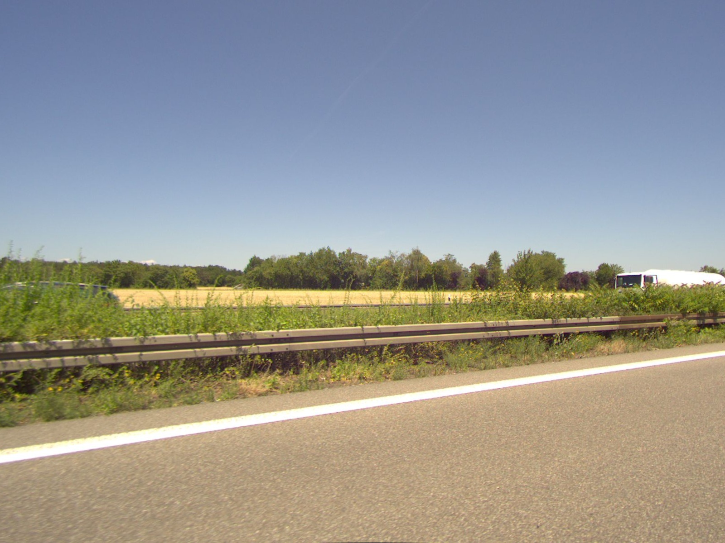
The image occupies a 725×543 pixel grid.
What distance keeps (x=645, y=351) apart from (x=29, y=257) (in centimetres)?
1064

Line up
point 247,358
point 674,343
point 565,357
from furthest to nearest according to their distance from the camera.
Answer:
point 674,343, point 565,357, point 247,358

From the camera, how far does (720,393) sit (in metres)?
5.77

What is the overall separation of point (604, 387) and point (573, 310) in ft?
13.0

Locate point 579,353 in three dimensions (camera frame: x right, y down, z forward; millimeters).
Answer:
(4322, 1571, 8714)

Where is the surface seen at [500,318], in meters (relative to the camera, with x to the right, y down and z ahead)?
(2.61, 0.86, 8.33)

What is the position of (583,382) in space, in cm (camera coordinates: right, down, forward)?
(313, 151, 621)

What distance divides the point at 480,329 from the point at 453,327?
1.91 feet

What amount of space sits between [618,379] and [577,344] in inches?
108

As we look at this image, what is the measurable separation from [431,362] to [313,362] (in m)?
1.95

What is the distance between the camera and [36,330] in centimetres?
520

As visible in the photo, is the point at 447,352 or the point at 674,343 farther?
the point at 674,343

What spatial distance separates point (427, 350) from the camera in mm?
7941

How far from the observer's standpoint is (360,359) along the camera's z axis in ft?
22.9

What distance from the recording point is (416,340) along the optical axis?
783 cm

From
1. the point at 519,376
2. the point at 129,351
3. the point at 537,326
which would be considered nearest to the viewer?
the point at 129,351

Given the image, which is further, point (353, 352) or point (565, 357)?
point (565, 357)

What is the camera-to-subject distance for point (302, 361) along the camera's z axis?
674 centimetres

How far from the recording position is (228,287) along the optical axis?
6.58 meters

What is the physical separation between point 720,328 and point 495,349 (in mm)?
8063

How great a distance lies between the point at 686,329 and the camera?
11513 millimetres

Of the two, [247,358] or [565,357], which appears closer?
[247,358]

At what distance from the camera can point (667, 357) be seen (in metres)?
8.39
